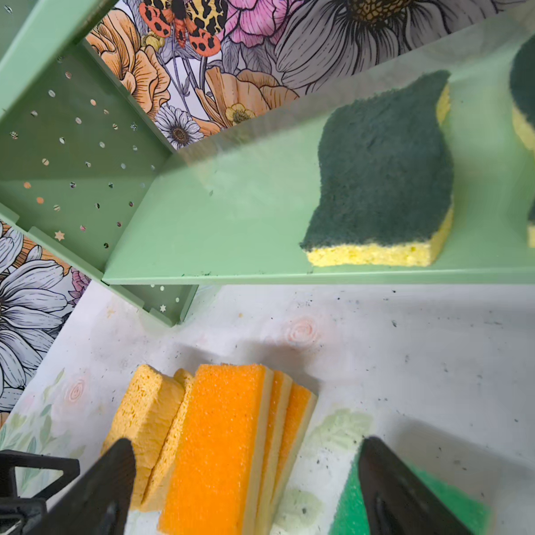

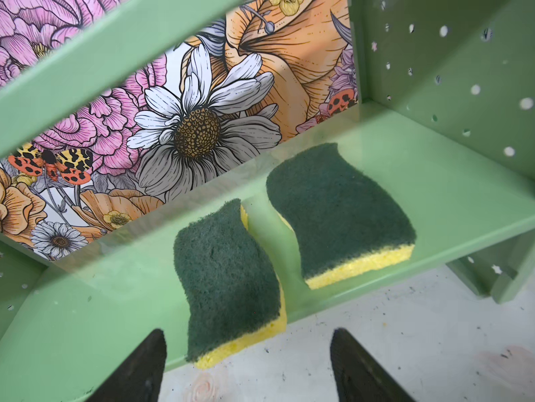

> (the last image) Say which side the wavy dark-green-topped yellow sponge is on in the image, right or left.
Right
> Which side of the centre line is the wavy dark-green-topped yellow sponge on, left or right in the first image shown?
Right
